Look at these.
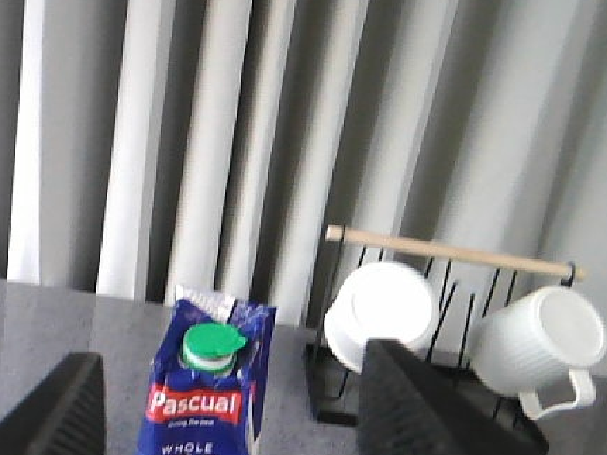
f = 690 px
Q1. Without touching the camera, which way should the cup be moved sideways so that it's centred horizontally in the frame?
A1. Left.

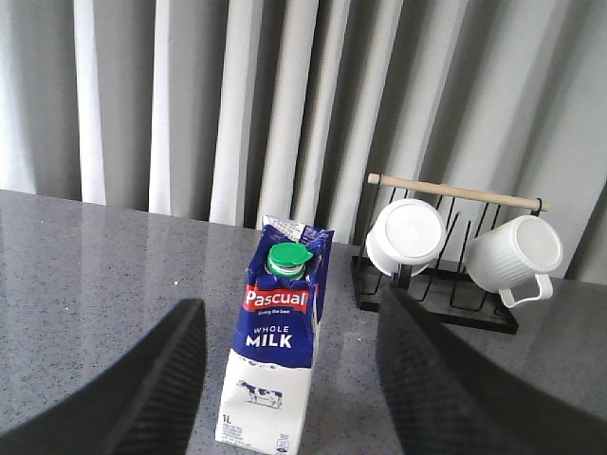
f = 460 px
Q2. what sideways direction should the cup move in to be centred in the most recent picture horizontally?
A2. Left.

